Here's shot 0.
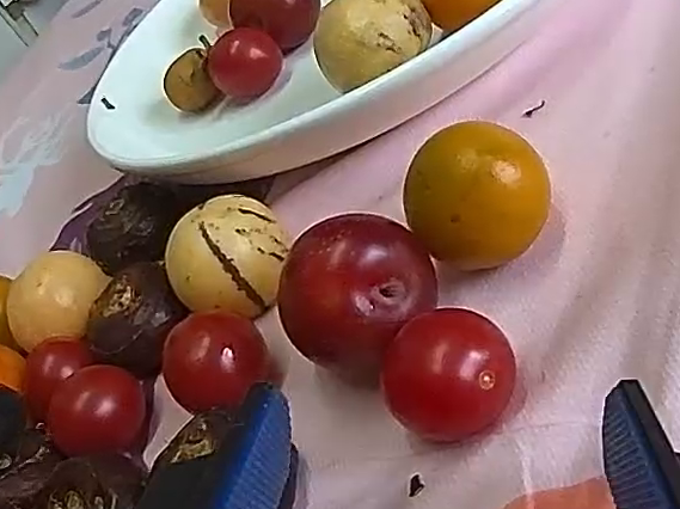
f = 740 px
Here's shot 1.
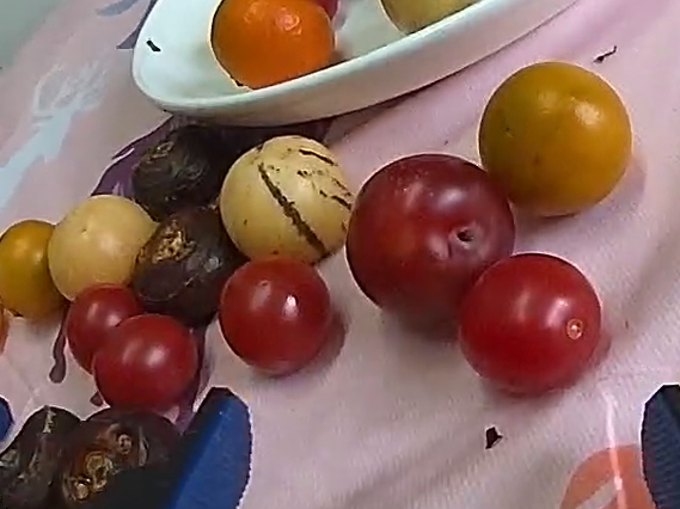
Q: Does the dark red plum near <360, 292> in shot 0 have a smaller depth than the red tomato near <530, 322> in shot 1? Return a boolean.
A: False
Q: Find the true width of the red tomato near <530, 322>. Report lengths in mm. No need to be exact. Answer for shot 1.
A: 29 millimeters.
